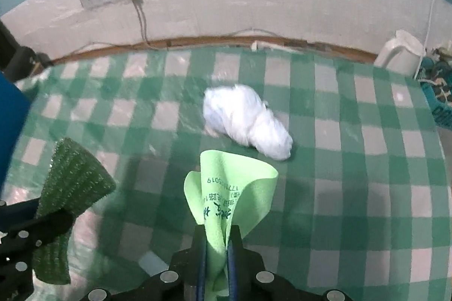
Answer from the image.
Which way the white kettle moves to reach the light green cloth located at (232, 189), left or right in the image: left.
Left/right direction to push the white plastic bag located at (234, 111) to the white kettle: right.
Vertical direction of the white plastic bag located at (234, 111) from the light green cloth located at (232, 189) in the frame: up
